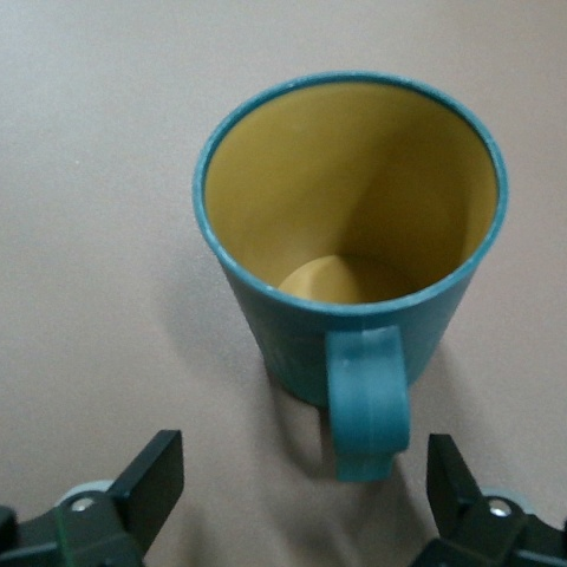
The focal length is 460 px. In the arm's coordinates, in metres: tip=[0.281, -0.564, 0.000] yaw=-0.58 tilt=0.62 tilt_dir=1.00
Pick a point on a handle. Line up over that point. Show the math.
Handle: at (369, 402)
Where the gripper would land: (307, 466)
Error right in the image ≈ 0.019 m
Error up in the image ≈ -0.001 m
Image right, in the arm's axes = (cos(yaw), sin(yaw)) = (cos(-0.58), sin(-0.58)) = (0.836, -0.548)
Image up, in the arm's axes = (-sin(yaw), cos(yaw)) = (0.548, 0.836)
Move = error right × image right + error up × image up = 0.019 × (0.836, -0.548) + (-0.001) × (0.548, 0.836) = (0.015, -0.011) m
Target = tip + move = (0.281, -0.564) + (0.015, -0.011) = (0.296, -0.575) m
Distance to move = √(0.015² + (-0.011)²) = 0.019 m
Lined up before the move (within 0.02 m)? 0.019 < 0.02, so yes
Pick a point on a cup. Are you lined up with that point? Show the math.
Cup: at (350, 188)
Where the gripper would land: (307, 466)
Error right in the image ≈ 0.018 m
Error up in the image ≈ 0.093 m
Image right, in the arm's axes = (cos(yaw), sin(yaw)) = (cos(-0.58), sin(-0.58)) = (0.836, -0.548)
Image up, in the arm's axes = (-sin(yaw), cos(yaw)) = (0.548, 0.836)
Move = error right × image right + error up × image up = 0.018 × (0.836, -0.548) + 0.093 × (0.548, 0.836) = (0.066, 0.068) m
Target = tip + move = (0.281, -0.564) + (0.066, 0.068) = (0.347, -0.496) m
Distance to move = √(0.066² + 0.068²) = 0.095 m
Lined up (within 0.02 m)? 0.095 ≥ 0.02, so no
